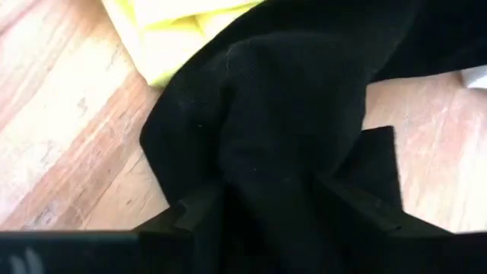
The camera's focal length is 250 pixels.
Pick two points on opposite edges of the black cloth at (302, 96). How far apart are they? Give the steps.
True span ≈ 9.3 cm
Endpoints: (211, 41), (393, 151)
Span in the image = √((393 - 211)² + (151 - 41)²) = 213 px
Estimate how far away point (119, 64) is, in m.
0.112
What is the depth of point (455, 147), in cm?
14.9
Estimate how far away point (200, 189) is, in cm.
8.4
